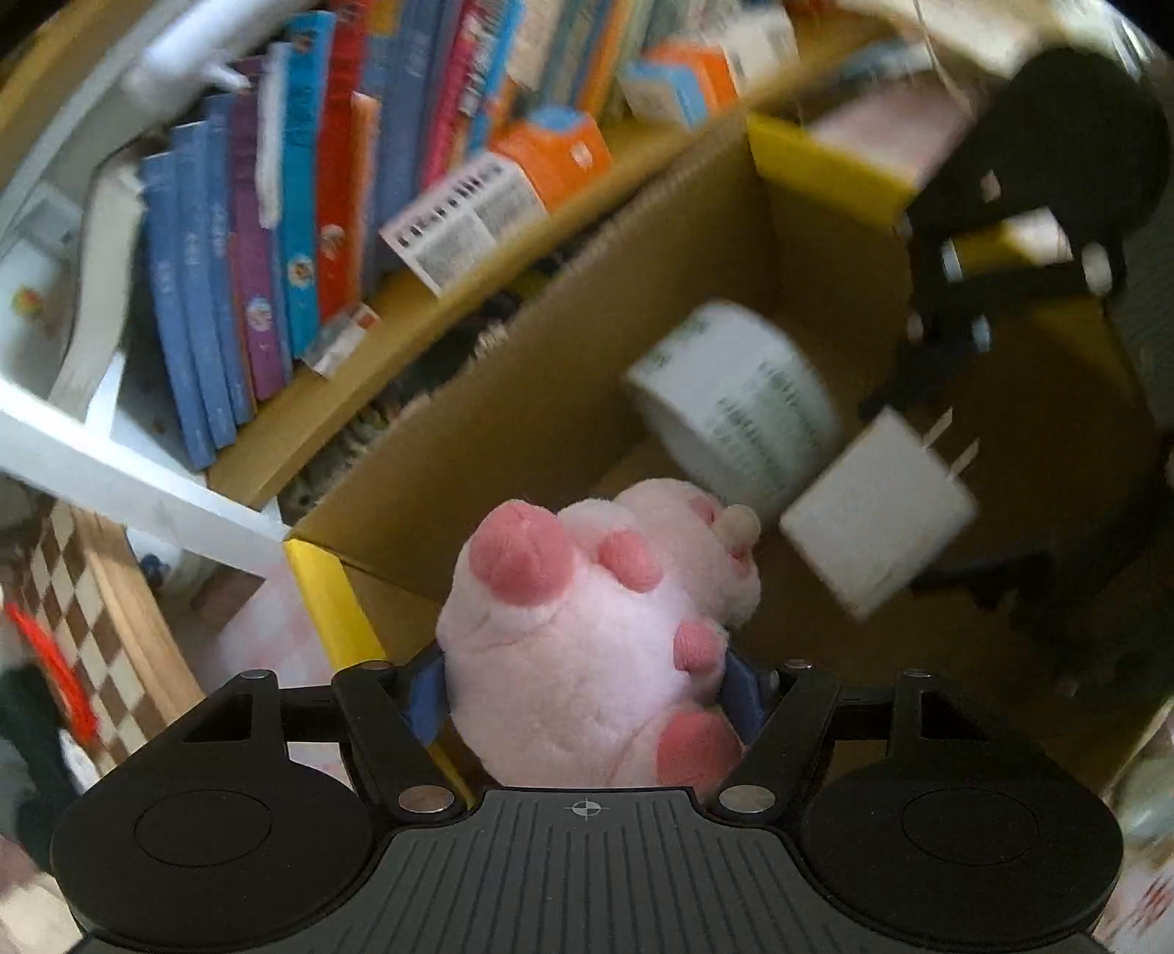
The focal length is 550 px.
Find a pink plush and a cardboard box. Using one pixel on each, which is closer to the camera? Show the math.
Pink plush: at (595, 632), depth ≈ 11.3 cm
Cardboard box: at (514, 412), depth ≈ 19.7 cm
Comparison: 11.3 < 19.7
Closer to the camera: pink plush
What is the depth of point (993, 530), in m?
0.190
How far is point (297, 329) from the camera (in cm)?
31.9
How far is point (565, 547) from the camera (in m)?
0.116
